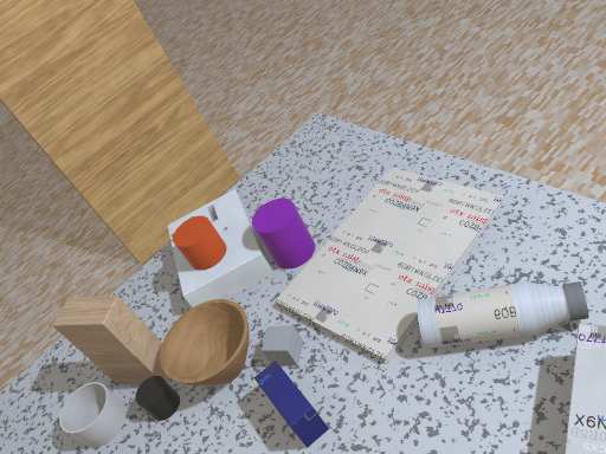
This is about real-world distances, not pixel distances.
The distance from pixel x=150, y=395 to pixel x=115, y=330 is 2.9 in.
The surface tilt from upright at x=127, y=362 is 0°.
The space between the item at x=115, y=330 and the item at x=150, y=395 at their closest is 0.3 in.
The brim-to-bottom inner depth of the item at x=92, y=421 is 1.1 in.
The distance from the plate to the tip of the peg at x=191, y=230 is 1.6 in.
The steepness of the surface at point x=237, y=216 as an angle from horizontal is 1°.
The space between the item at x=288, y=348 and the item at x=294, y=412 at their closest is 0.7 in.
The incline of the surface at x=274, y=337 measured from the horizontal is 0°.
